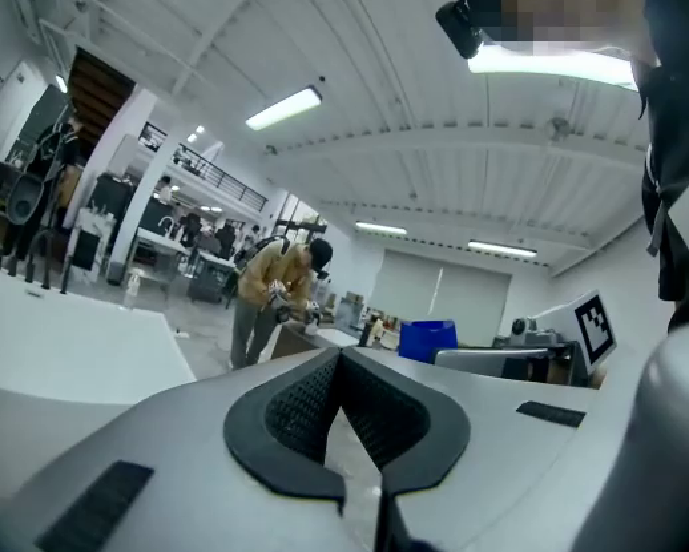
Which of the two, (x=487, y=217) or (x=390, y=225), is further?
(x=390, y=225)

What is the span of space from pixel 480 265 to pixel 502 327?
1.563 m

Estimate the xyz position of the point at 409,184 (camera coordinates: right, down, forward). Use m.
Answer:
(1.018, -1.406, 2.851)

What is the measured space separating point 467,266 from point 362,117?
14.189 ft

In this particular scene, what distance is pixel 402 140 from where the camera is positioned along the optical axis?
1.811 metres

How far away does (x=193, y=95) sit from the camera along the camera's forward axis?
174.1 centimetres

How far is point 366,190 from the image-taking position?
352.1 centimetres

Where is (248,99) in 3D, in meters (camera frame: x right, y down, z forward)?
(-1.221, -2.227, 1.811)

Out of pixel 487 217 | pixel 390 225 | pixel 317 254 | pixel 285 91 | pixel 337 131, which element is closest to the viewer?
pixel 317 254

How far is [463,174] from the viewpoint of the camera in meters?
2.197

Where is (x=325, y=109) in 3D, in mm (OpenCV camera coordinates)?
(-202, -1873, 1814)

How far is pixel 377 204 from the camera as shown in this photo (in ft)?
12.860

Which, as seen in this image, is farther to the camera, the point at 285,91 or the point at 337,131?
the point at 337,131

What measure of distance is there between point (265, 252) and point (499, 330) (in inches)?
205.35

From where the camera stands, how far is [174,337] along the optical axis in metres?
1.663

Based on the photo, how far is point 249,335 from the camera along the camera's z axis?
1.562 metres

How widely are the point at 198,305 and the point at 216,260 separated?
0.791 metres

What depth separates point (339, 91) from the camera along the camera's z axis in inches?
59.67

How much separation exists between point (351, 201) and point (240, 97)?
287.8 centimetres

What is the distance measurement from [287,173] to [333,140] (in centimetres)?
168.6

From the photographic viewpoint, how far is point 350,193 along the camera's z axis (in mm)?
3804

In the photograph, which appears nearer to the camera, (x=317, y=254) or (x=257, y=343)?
(x=317, y=254)

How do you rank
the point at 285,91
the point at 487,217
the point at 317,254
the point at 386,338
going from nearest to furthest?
the point at 317,254 < the point at 285,91 < the point at 487,217 < the point at 386,338
